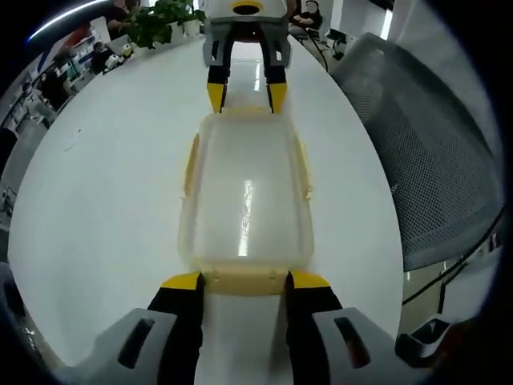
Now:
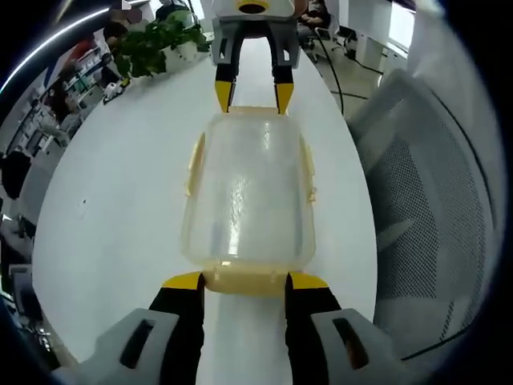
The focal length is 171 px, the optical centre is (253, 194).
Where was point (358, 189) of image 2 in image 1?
[343, 101]
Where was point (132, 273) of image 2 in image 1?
[118, 164]
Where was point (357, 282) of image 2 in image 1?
[363, 156]
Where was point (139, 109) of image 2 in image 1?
[144, 67]
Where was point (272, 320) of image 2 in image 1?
[286, 179]
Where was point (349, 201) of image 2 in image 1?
[336, 105]
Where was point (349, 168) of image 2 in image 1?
[333, 90]
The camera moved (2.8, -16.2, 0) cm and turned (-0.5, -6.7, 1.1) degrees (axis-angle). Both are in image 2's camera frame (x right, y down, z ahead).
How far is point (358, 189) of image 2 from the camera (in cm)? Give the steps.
Match in image 1: (343, 101)
Lens distortion: too large to triangulate
Depth by eye ≈ 21.6 cm
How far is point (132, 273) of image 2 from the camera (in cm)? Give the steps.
Match in image 1: (118, 164)
Lens distortion: too large to triangulate
Depth by eye ≈ 19.4 cm
